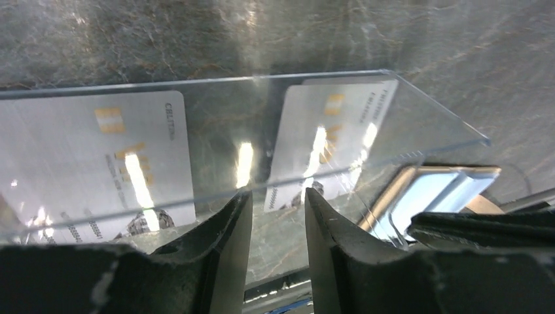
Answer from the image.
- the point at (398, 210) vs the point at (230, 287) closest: The point at (230, 287)
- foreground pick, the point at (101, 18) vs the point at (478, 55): The point at (101, 18)
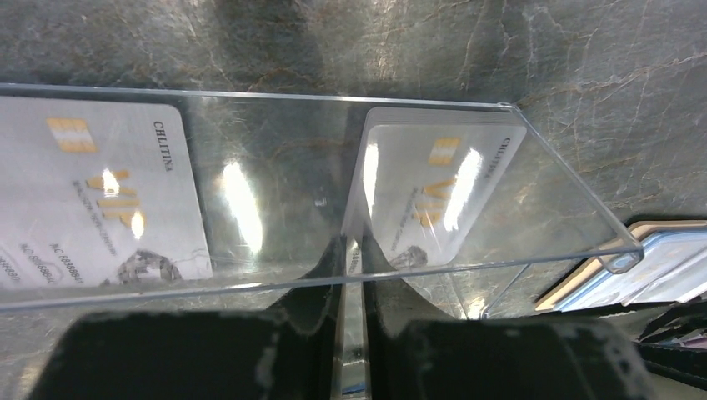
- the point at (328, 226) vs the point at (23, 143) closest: The point at (23, 143)
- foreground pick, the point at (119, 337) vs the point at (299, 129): The point at (119, 337)
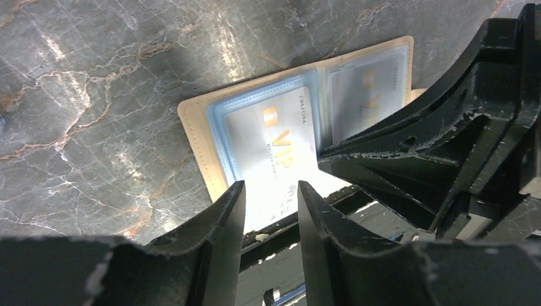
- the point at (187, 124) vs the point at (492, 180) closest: The point at (492, 180)
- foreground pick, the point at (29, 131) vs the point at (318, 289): The point at (318, 289)
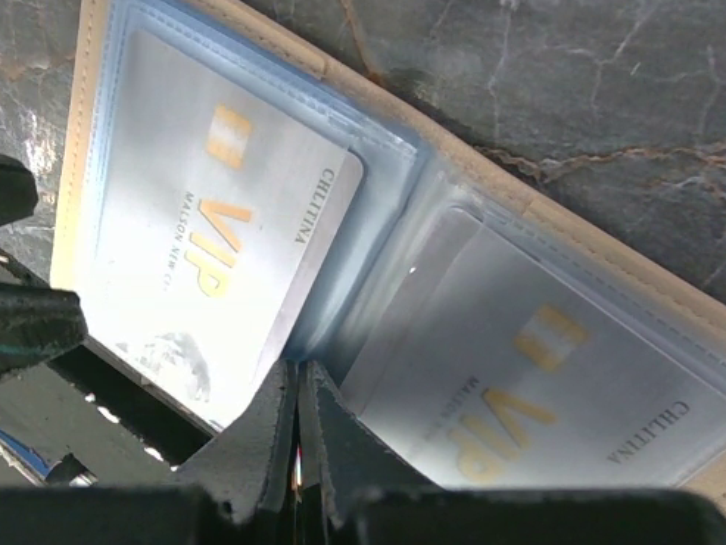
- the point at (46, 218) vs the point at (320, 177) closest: The point at (320, 177)
